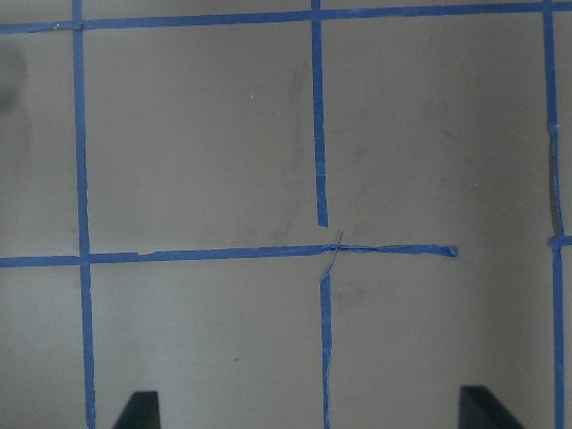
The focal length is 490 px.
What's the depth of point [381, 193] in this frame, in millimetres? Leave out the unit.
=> 509
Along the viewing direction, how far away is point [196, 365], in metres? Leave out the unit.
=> 0.504
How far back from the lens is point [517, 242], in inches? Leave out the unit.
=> 20.2
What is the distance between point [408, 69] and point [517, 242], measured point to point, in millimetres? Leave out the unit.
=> 211
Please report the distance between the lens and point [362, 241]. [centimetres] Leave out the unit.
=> 50.9
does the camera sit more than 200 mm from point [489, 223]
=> yes
